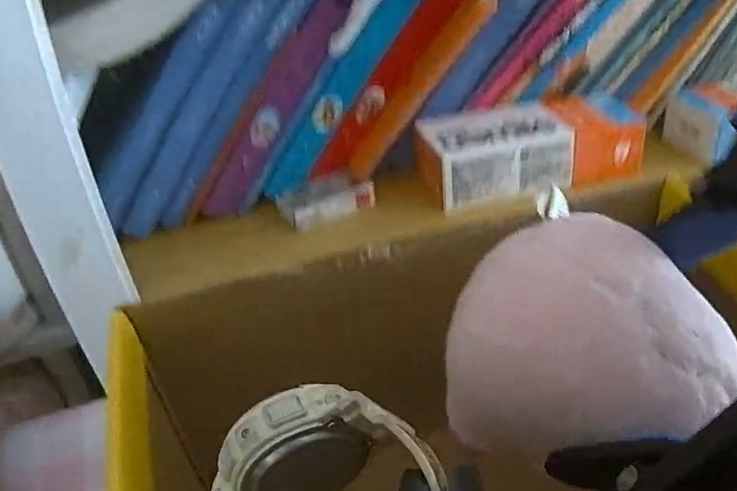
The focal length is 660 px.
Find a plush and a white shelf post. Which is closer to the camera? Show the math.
Plush: pixel (576, 337), depth ≈ 17.0 cm
White shelf post: pixel (34, 150), depth ≈ 24.8 cm
Comparison: 17.0 < 24.8
Closer: plush
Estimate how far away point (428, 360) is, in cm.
28.4
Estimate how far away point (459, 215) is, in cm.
38.8
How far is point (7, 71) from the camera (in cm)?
22.1
